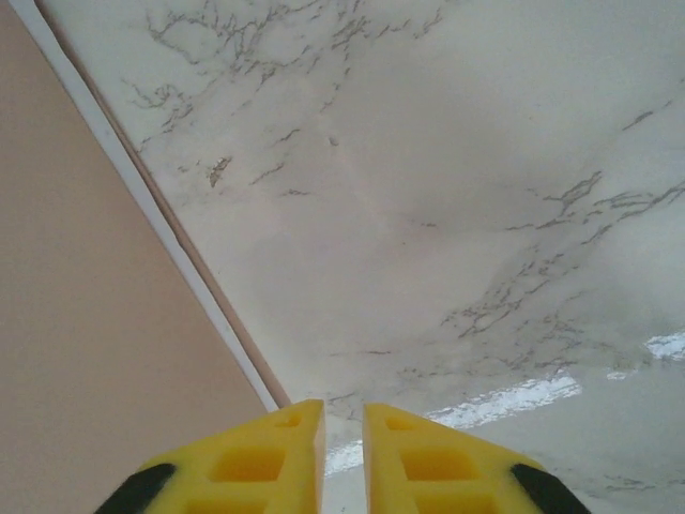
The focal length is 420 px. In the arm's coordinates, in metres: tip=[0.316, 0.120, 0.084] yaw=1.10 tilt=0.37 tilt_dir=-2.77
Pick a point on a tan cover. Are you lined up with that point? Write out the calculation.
Tan cover: at (86, 353)
Spot straight below the gripper: (398, 320)
Gap right in the picture: about -0.156 m
Gap up in the picture: about -0.031 m
Picture right, in the arm's axes = (cos(yaw), sin(yaw)) = (cos(1.10), sin(1.10)) = (0.454, 0.891)
Picture up, in the arm's axes = (-sin(yaw), cos(yaw)) = (-0.891, 0.454)
Move = gap right * picture right + gap up * picture up = -0.156 * (0.454, 0.891) + (-0.031) * (-0.891, 0.454) = (-0.043, -0.153) m
Goal = tip + move = (0.316, 0.120) + (-0.043, -0.153) = (0.273, -0.033) m
Length of the move = sqrt((-0.043)^2 + (-0.153)^2) = 0.159 m
Lined up (within 0.02 m)? 0.159 >= 0.02, so no
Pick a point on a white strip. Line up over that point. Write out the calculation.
White strip: at (137, 191)
Spot straight below the gripper: (398, 320)
Gap right in the picture: about -0.113 m
Gap up in the picture: about 0.049 m
Picture right, in the arm's axes = (cos(yaw), sin(yaw)) = (cos(1.10), sin(1.10)) = (0.454, 0.891)
Picture up, in the arm's axes = (-sin(yaw), cos(yaw)) = (-0.891, 0.454)
Move = gap right * picture right + gap up * picture up = -0.113 * (0.454, 0.891) + 0.049 * (-0.891, 0.454) = (-0.095, -0.078) m
Goal = tip + move = (0.316, 0.120) + (-0.095, -0.078) = (0.221, 0.042) m
Length of the move = sqrt((-0.095)^2 + (-0.078)^2) = 0.123 m
Lined up to begin with (within 0.02 m)? 0.123 >= 0.02, so no
